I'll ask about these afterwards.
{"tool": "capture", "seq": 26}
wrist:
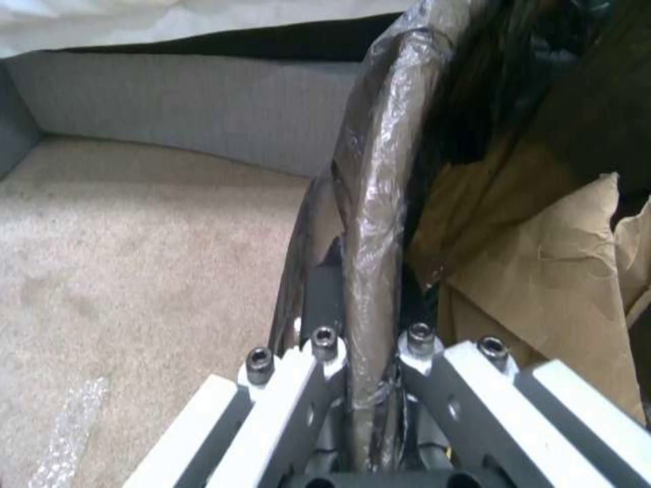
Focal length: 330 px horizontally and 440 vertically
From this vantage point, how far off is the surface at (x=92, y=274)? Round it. about 21 in
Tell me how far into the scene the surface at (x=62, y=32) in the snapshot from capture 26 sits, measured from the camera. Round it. about 20 in
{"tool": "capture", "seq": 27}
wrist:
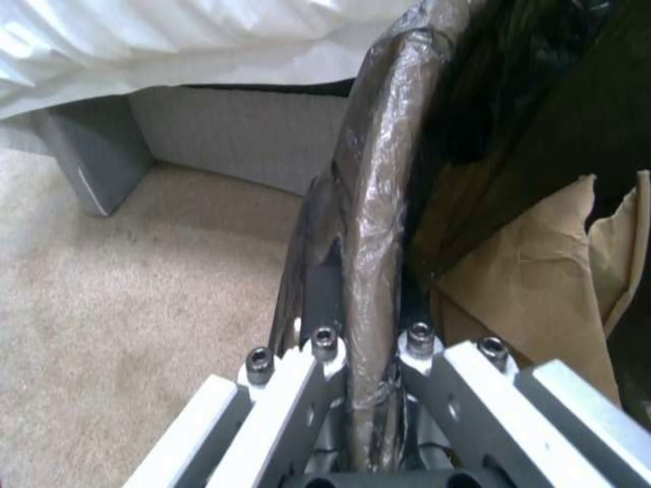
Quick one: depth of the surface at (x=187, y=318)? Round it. about 19 in
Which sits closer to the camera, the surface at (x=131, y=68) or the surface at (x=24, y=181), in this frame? the surface at (x=131, y=68)
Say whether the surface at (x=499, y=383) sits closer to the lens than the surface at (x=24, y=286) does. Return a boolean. true
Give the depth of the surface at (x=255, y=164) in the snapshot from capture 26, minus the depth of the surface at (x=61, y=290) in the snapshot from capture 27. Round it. 5 in
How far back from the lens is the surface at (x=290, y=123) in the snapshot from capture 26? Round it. about 22 in
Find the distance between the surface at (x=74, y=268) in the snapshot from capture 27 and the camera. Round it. about 22 in
